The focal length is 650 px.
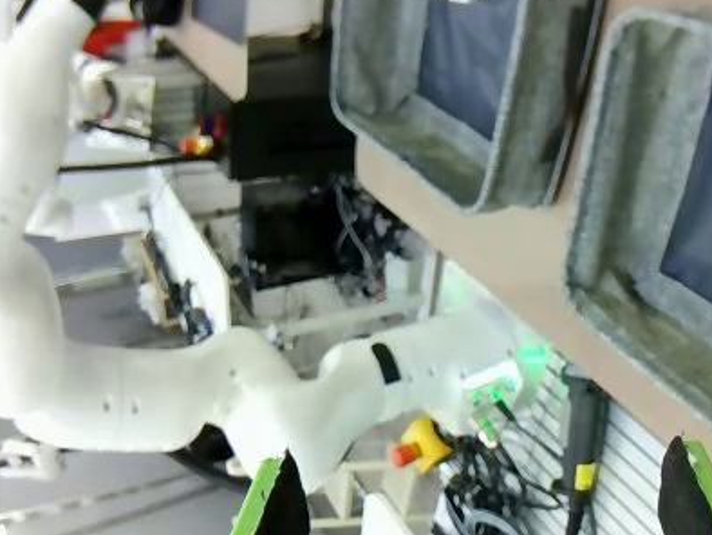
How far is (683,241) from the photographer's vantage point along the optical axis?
0.437 metres

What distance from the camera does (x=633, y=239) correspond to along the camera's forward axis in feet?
1.522

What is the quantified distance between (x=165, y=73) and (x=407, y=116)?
1.567m

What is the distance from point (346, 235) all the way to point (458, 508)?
182.2cm

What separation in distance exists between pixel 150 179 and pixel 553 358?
2.106 meters

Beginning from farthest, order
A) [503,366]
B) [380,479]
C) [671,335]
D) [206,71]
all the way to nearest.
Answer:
[380,479] > [206,71] > [503,366] > [671,335]

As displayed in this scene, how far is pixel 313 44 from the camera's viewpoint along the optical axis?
8.854 feet

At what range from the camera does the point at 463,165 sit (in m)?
0.622

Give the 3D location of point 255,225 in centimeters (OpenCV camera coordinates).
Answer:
(-41.2, -17.4, 271.1)

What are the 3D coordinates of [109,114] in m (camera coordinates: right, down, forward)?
(-0.757, -0.464, 1.909)

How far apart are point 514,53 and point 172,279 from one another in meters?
2.409

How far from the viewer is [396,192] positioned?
2.637 ft

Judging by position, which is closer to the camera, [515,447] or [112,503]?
[515,447]

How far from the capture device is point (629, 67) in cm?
38.8

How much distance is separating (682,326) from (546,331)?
16.8 cm

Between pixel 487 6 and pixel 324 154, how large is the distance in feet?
4.443

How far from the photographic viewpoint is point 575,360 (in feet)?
1.871

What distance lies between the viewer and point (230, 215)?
291.6cm

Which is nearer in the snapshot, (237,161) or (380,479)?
(237,161)

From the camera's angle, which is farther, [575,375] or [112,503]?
[112,503]

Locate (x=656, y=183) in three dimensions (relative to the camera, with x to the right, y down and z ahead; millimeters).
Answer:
(213, -62, 440)

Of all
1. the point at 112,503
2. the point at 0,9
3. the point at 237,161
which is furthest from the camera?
the point at 0,9

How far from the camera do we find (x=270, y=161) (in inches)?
71.22
